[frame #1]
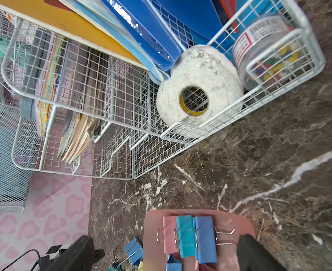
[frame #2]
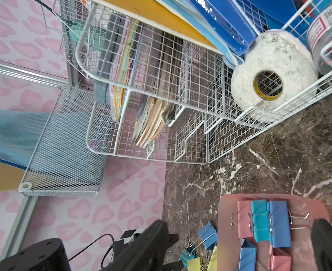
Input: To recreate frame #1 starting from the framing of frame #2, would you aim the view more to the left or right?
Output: right
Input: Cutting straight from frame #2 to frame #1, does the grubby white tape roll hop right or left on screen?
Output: left
